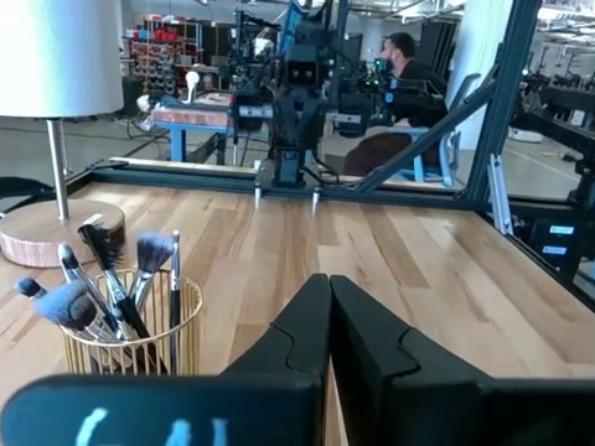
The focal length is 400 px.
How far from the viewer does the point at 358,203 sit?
0.729 m

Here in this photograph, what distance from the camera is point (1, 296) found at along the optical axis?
0.389m

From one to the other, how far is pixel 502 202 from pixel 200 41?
10.608 feet

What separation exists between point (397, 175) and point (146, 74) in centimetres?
307.7

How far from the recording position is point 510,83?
667 millimetres

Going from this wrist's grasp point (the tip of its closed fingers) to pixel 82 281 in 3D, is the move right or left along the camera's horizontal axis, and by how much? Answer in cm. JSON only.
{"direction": "left", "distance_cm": 11.9}

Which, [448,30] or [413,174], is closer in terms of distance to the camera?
[413,174]

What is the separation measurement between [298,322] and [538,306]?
47.2 centimetres

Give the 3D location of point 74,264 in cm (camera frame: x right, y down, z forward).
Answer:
(-12.1, 2.3, 21.7)

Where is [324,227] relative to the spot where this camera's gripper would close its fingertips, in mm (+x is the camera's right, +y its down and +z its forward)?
(31, -14, 510)

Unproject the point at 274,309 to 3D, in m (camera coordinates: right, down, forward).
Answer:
(-0.023, 0.088, 0.409)

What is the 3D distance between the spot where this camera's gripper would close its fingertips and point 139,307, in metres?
0.171

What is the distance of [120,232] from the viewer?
51.1 centimetres

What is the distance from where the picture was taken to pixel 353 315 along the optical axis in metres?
0.080

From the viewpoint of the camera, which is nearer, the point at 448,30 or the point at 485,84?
the point at 485,84

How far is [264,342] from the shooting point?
0.220 feet

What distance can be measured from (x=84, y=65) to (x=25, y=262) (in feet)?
0.733

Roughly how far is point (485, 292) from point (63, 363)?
43.8 centimetres

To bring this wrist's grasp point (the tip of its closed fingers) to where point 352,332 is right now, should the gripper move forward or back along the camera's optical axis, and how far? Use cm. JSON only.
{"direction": "back", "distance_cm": 3.1}

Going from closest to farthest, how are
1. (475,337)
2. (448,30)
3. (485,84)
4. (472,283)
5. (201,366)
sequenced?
(201,366) → (475,337) → (472,283) → (485,84) → (448,30)

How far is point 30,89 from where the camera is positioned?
1.247 ft

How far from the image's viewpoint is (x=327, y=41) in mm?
567

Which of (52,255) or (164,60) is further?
(164,60)

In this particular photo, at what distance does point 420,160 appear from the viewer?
2.797ft

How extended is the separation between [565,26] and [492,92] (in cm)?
315.4

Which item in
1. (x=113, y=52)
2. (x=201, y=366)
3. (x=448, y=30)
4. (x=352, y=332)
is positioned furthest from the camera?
(x=448, y=30)

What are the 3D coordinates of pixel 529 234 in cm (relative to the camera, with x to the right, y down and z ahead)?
(43.9, 2.2, 75.2)
